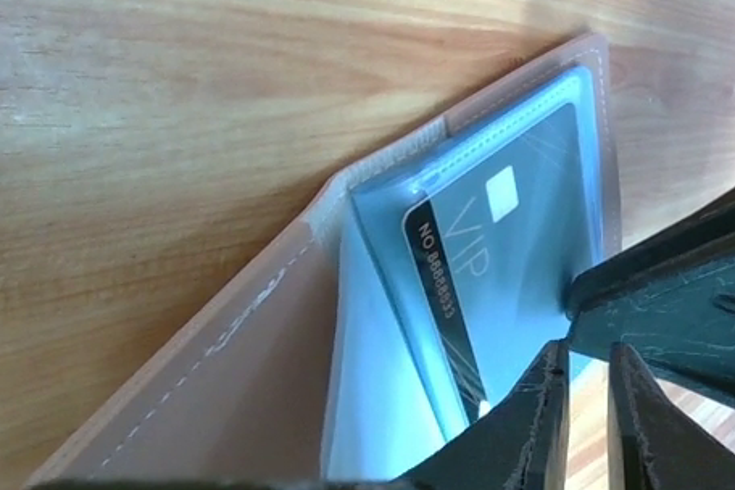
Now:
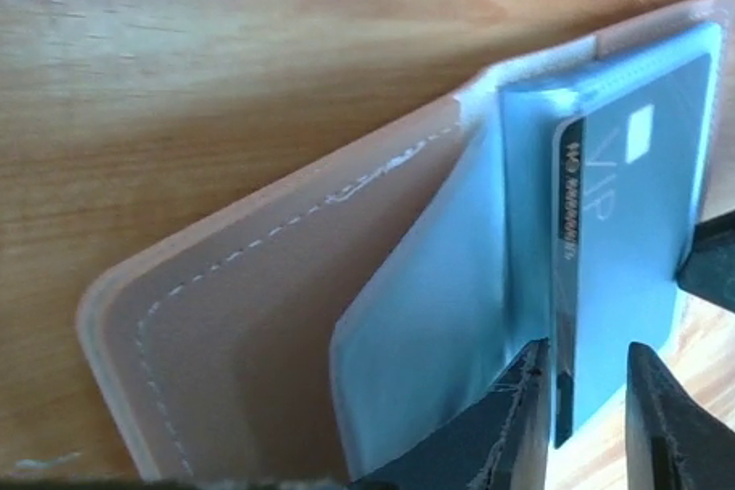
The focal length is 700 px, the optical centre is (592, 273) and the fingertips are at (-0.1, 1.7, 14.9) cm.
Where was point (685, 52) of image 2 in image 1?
[545, 106]
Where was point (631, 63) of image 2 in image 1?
[483, 133]
